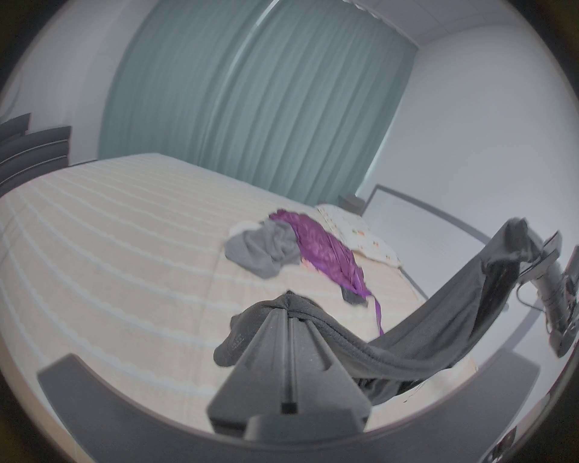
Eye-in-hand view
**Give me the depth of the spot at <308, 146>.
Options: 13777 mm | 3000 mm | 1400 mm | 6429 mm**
1400 mm

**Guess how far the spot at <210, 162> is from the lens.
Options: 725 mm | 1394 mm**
1394 mm

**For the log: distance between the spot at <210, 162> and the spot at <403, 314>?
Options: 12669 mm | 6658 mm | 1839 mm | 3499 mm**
1839 mm

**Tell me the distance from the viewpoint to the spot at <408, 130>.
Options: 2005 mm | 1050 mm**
1050 mm

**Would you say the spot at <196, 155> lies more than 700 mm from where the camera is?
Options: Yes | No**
Yes

